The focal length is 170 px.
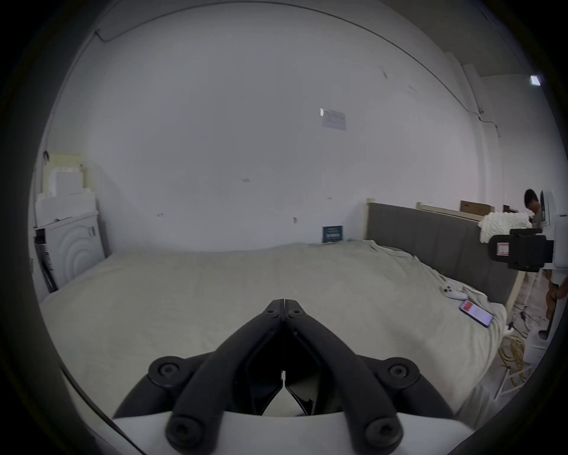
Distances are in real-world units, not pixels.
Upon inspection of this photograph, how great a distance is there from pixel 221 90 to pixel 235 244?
114.6 cm

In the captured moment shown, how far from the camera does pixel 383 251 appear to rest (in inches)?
36.69

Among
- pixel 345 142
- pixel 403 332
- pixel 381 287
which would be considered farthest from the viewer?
pixel 345 142

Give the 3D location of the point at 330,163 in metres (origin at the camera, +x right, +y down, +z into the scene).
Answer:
(0.347, -0.488, 1.191)

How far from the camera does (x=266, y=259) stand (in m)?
0.936

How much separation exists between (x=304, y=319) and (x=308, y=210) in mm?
1173

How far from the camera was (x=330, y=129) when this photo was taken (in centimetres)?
113.3

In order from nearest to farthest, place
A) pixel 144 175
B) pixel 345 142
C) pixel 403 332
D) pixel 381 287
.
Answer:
pixel 403 332
pixel 381 287
pixel 144 175
pixel 345 142

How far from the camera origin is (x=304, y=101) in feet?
3.413

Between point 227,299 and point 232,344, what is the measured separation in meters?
0.567

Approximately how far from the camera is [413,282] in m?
0.577

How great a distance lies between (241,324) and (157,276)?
0.548 meters

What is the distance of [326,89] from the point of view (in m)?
1.045

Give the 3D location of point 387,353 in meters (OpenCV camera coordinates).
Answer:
(0.272, 0.329, 0.303)

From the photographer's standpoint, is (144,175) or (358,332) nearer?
(358,332)

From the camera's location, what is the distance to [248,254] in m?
1.018

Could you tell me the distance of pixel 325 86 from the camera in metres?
1.037

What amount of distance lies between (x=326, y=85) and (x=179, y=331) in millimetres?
1763

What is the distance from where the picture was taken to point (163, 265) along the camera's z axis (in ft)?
2.542

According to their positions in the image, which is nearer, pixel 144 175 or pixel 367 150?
pixel 144 175

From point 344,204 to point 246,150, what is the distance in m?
0.850

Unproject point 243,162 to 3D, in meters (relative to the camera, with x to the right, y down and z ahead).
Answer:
(-0.277, -0.440, 1.057)

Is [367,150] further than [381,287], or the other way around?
[367,150]
